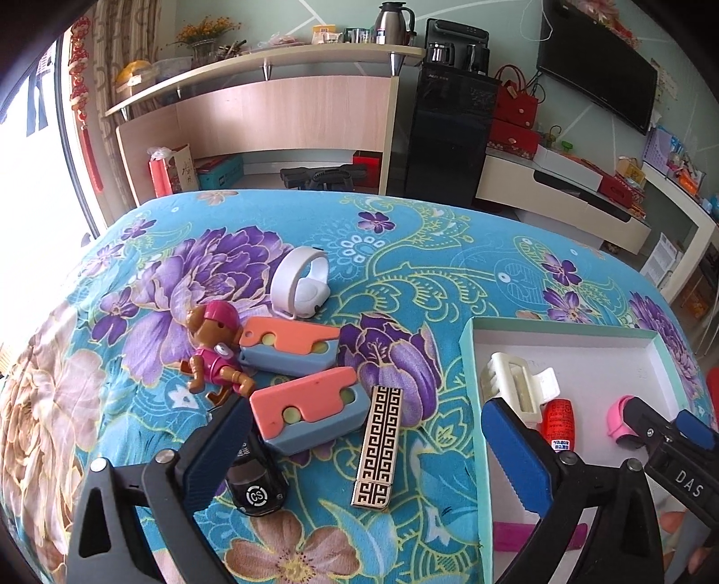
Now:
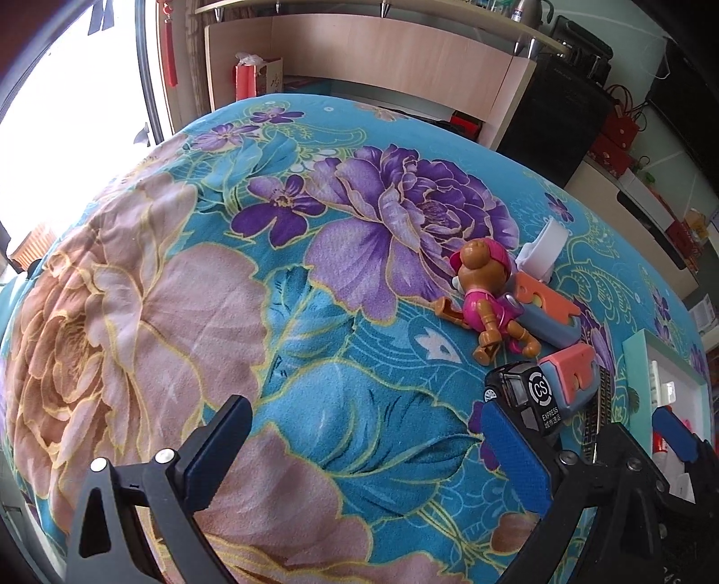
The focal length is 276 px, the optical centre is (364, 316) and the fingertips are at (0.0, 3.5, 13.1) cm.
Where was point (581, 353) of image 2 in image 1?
[313, 382]
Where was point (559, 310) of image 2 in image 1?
[297, 341]
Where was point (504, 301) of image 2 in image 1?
[216, 351]
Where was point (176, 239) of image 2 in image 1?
[68, 349]
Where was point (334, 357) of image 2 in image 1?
[126, 412]
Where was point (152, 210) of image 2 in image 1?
[56, 331]
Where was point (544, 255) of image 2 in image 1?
[279, 292]
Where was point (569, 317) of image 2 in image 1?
[316, 344]
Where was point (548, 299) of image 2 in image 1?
[281, 335]
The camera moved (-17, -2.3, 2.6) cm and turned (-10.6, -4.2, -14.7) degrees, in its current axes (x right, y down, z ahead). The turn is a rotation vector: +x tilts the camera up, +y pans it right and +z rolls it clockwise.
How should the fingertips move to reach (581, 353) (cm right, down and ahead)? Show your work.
In image 1: (313, 382)
Lens distortion: too large to triangulate
Depth: about 14.3 cm
Right of the camera: about 14.6 cm
Down from the camera: about 2.5 cm
From the fingertips = (right, down, depth) - fingertips = (14.6, 2.5, 14.3) - (0.0, 3.5, 13.1) = (14.6, -1.0, 1.2) cm
Between the fingers? no
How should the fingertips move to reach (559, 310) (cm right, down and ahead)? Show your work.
In image 1: (297, 341)
Lens distortion: too large to triangulate
Depth: about 16.2 cm
Right of the camera: about 13.9 cm
Down from the camera: about -0.5 cm
From the fingertips = (right, down, depth) - fingertips = (13.9, -0.5, 16.2) - (0.0, 3.5, 13.1) = (13.9, -4.0, 3.1) cm
Between the fingers? no
